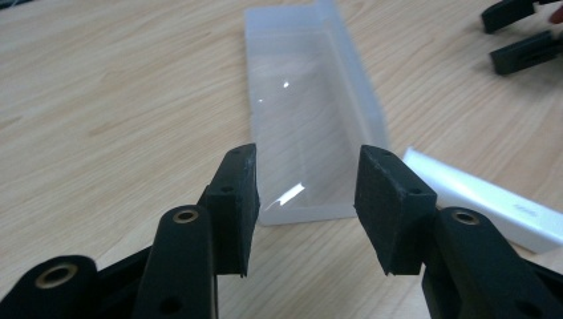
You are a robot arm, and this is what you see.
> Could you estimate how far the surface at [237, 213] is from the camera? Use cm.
7.5
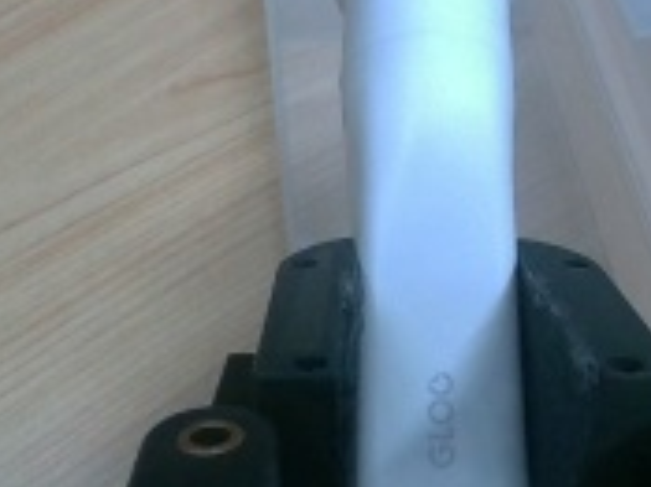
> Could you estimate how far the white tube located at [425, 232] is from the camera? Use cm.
10.1
